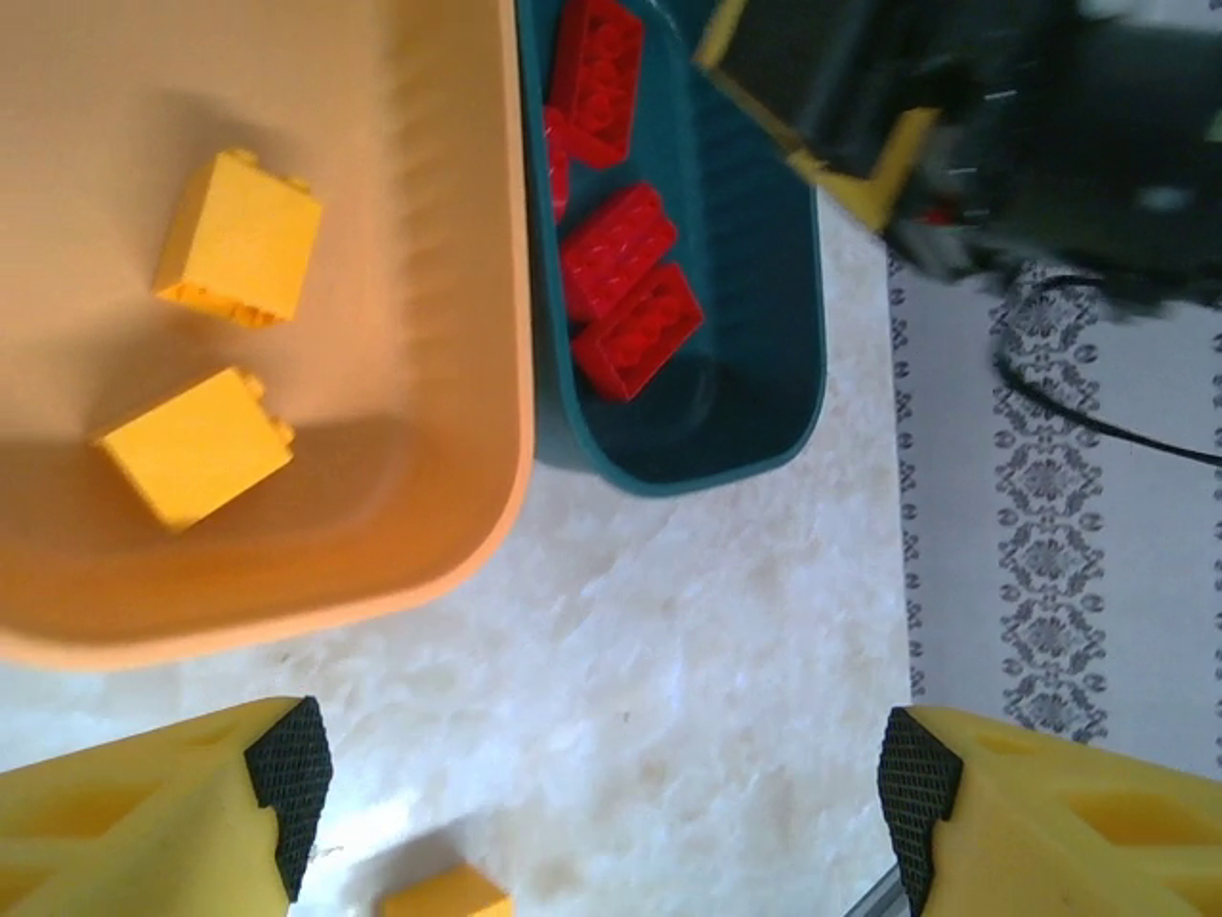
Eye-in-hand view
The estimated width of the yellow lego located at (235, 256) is 40 millimetres.
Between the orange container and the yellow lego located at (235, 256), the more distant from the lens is the orange container.
